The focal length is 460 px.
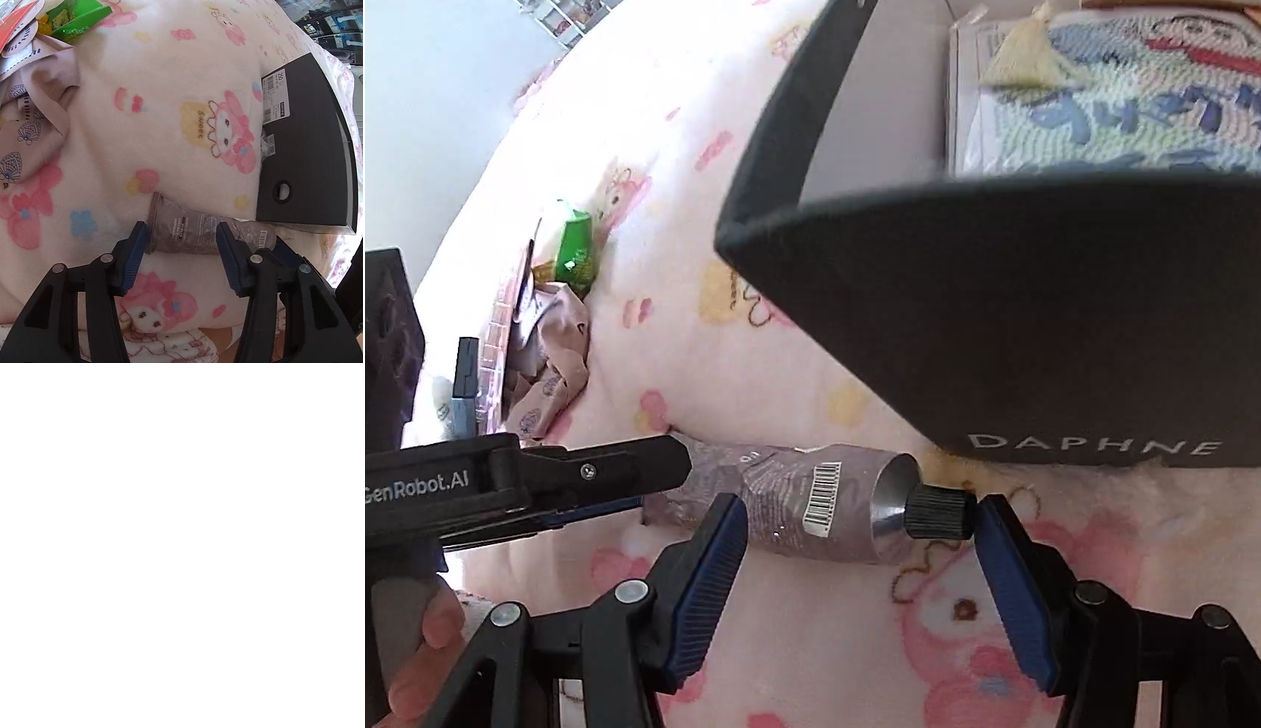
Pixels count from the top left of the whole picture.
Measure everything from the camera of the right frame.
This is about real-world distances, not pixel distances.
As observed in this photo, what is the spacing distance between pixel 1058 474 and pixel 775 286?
106 millimetres

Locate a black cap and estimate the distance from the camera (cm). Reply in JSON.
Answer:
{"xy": [938, 511], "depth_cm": 10.7}

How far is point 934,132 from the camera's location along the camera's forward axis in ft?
0.446

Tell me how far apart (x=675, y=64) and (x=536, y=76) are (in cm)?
209.9

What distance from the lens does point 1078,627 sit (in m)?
0.061

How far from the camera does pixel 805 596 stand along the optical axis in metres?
0.134

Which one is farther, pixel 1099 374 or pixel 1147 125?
pixel 1147 125

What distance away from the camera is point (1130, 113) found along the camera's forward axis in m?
0.105

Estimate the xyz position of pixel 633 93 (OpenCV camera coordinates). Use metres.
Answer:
(-0.185, -0.271, 0.378)

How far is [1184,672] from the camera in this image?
45 mm

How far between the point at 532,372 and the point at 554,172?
270 millimetres

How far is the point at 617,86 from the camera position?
42.1cm

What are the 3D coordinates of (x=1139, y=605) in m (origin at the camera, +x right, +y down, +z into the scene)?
(0.087, 0.065, 0.088)

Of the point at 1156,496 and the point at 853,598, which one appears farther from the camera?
the point at 853,598

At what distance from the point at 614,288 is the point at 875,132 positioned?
8.27 inches

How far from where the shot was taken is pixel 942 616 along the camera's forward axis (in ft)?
0.376

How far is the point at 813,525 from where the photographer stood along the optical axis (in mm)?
118

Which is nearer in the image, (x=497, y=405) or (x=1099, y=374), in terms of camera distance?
(x=1099, y=374)
